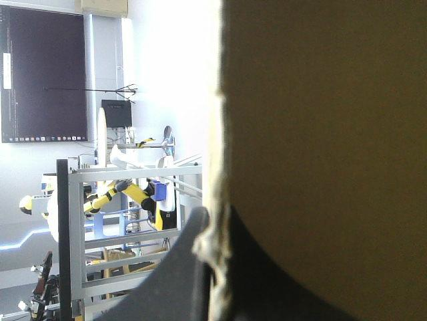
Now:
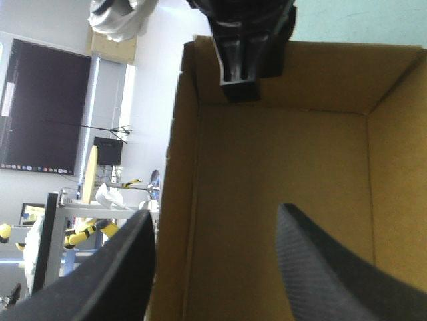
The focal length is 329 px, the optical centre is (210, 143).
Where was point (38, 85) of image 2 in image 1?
[34, 52]
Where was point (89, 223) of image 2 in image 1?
[109, 185]
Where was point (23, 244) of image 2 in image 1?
[46, 213]
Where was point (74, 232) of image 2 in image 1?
[96, 196]
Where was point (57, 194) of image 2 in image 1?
[67, 161]
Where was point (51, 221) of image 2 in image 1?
[65, 188]
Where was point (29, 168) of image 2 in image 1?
[43, 139]
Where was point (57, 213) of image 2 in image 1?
[69, 179]
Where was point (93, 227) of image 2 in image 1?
[114, 189]
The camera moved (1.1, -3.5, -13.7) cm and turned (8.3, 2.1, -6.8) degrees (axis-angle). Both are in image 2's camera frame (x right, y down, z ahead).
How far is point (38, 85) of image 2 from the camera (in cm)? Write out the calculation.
In image 1: (34, 52)
Lens distortion: small
Corrected for the turn = (34, 52) rotated by (-8.3, -2.1, 6.8) degrees = (34, 80)
Parallax in y = 80 - 85 = -5 px, too small to triangulate
Depth ≈ 509.2 cm
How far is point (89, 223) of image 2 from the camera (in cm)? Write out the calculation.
In image 1: (109, 185)
Lens distortion: small
Corrected for the turn = (109, 185) rotated by (-8.3, -2.1, 6.8) degrees = (85, 222)
Parallax in x = 85 - 89 = -4 px, too small to triangulate
Depth ≈ 361.0 cm
